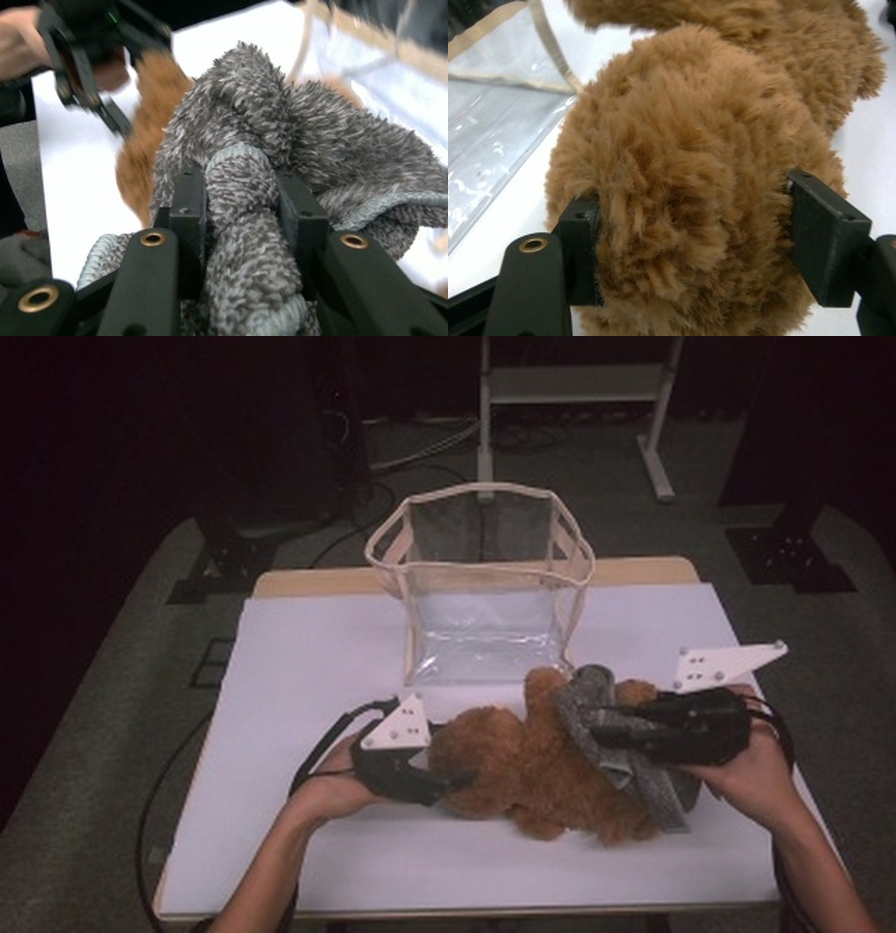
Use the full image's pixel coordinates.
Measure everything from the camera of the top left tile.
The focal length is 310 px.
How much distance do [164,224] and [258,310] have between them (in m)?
0.033

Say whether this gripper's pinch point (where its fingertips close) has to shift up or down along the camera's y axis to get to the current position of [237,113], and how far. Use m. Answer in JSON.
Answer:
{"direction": "up", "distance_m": 0.025}

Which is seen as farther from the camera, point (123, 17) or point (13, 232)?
point (13, 232)

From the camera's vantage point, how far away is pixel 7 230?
1.691 feet

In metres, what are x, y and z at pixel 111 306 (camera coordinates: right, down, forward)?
(-0.019, 0.023, 0.049)

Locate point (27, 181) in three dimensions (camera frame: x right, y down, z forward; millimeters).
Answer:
(-841, 57, 1245)

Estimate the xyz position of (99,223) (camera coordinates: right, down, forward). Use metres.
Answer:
(-0.125, 0.055, 0.295)

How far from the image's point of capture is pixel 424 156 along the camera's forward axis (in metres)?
0.108

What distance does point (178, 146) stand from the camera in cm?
11.4

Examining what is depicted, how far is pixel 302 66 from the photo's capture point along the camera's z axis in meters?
0.460

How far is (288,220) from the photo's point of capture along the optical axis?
8.1cm

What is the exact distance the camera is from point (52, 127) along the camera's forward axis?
401 millimetres

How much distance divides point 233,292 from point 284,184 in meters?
0.037

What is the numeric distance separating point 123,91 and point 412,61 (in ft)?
1.381

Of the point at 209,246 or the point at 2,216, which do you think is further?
the point at 2,216

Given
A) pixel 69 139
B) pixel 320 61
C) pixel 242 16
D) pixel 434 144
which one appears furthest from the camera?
pixel 242 16

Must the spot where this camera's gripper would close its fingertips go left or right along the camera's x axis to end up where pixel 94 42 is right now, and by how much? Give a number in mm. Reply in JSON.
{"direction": "left", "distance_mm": 108}

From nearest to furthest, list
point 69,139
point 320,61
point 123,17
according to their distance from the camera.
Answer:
1. point 123,17
2. point 69,139
3. point 320,61

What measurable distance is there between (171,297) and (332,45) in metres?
0.527

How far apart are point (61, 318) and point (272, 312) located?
0.039 meters

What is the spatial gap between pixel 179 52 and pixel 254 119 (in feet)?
1.523

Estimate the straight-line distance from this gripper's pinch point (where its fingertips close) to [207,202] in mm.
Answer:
28

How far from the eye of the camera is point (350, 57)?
46.5cm

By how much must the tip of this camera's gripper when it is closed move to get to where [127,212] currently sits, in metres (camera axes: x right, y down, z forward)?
(-0.099, 0.038, 0.190)

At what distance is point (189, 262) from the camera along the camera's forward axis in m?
0.074

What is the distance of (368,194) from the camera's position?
0.343 ft

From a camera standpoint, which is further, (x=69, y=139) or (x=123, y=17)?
(x=69, y=139)
